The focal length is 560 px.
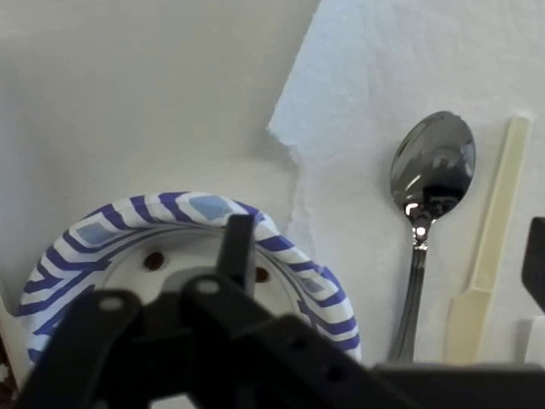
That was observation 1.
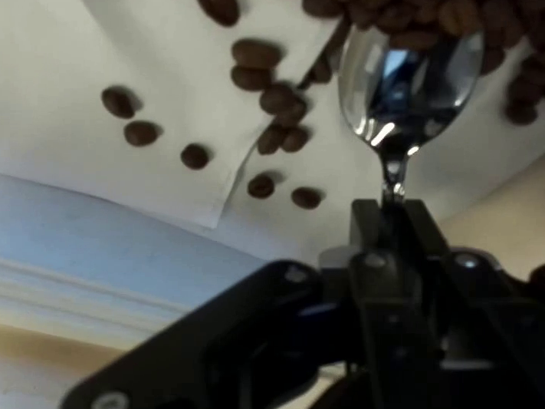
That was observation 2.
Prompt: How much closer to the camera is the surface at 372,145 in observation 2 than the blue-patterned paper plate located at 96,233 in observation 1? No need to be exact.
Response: 8 cm.

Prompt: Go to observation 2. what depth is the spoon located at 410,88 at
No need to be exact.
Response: 14 cm.

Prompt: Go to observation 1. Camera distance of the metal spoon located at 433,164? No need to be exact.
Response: 22 cm.

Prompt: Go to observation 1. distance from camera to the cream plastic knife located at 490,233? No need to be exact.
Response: 25 cm.

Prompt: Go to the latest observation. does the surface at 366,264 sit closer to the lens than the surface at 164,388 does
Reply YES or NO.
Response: NO.

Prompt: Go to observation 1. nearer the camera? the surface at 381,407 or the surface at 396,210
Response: The surface at 381,407.

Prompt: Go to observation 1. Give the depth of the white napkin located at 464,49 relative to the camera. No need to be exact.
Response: 23 cm.

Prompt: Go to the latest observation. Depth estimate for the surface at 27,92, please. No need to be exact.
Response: 15 cm.

